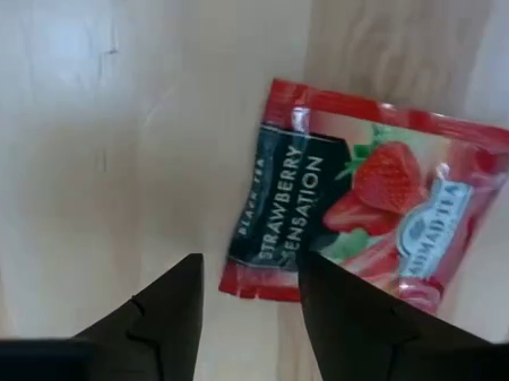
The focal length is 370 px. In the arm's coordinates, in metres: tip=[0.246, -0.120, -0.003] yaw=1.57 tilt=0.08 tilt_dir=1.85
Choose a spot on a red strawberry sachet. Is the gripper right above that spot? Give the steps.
Red strawberry sachet: at (380, 175)
Spot straight below the gripper: (251, 261)
Error right in the picture ≈ 0.036 m
Error up in the picture ≈ 0.028 m
Picture right, in the arm's axes = (cos(yaw), sin(yaw)) = (cos(1.57), sin(1.57)) = (0.001, 1.000)
Picture up, in the arm's axes = (-sin(yaw), cos(yaw)) = (-1.000, 0.001)
Move = error right × picture right + error up × picture up = 0.036 × (0.001, 1.000) + 0.028 × (-1.000, 0.001) = (-0.028, 0.036) m
Target = tip + move = (0.246, -0.120) + (-0.028, 0.036) = (0.218, -0.084) m
Distance to move = √((-0.028)² + 0.036²) = 0.046 m
Lined up (within 0.02 m)? 0.046 ≥ 0.02, so no
